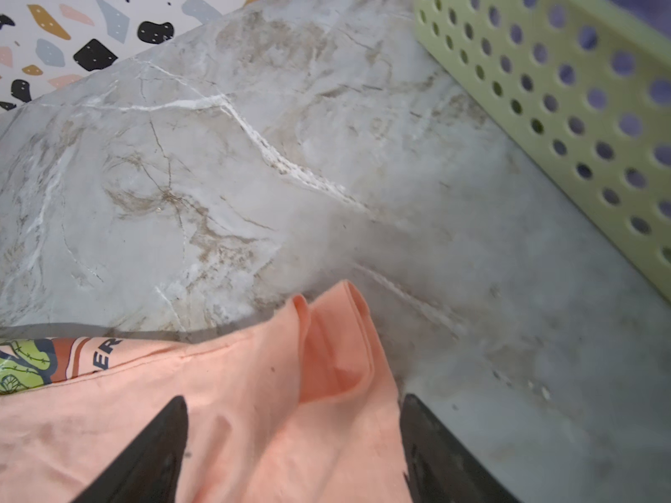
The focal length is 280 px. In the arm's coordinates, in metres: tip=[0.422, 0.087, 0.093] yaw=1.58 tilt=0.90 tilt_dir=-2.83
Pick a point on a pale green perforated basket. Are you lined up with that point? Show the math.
Pale green perforated basket: at (583, 82)
Spot straight below the gripper: (322, 398)
Gap right in the picture ≈ 0.117 m
Gap up in the picture ≈ 0.108 m
Picture right, in the arm's axes = (cos(yaw), sin(yaw)) = (cos(1.58), sin(1.58)) = (-0.009, 1.000)
Picture up, in the arm's axes = (-sin(yaw), cos(yaw)) = (-1.000, -0.009)
Move = gap right × picture right + gap up × picture up = 0.117 × (-0.009, 1.000) + 0.108 × (-1.000, -0.009) = (-0.109, 0.116) m
Target = tip + move = (0.422, 0.087) + (-0.109, 0.116) = (0.313, 0.203) m
Distance to move = √((-0.109)² + 0.116²) = 0.159 m
Lined up (within 0.02 m)? 0.159 ≥ 0.02, so no
